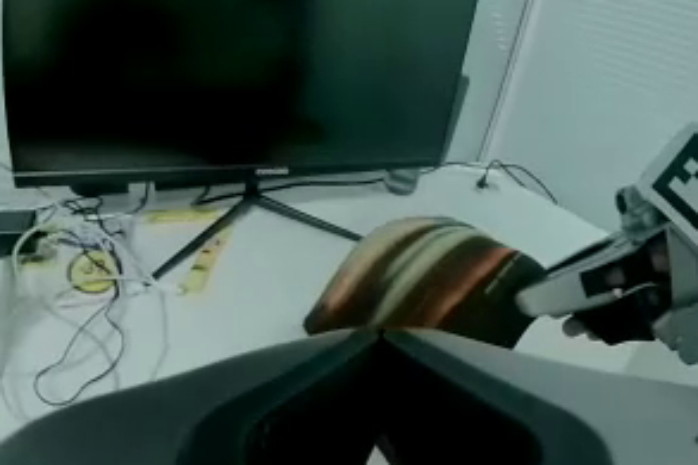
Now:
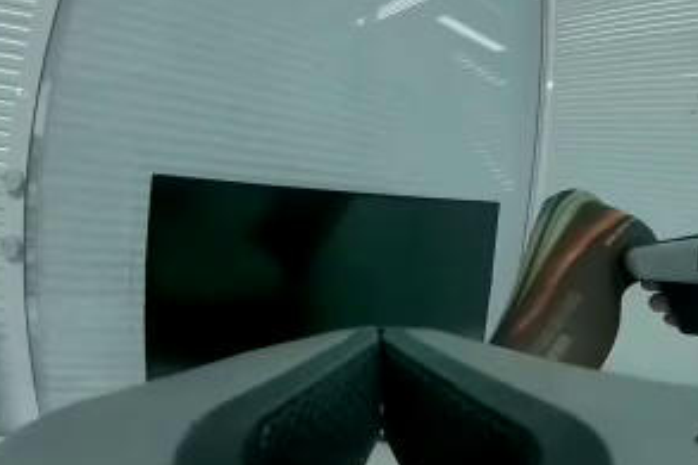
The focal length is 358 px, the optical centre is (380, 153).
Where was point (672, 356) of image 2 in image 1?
hidden
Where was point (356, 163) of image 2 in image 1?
out of view
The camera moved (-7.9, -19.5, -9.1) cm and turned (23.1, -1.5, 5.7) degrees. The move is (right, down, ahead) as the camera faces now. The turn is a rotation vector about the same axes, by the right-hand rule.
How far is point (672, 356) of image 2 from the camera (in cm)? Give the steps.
In image 1: hidden, so can't triangulate
Estimated depth ≈ 71.3 cm
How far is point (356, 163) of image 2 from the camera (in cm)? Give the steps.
In image 1: out of view, so can't triangulate
Estimated depth ≈ 71.7 cm
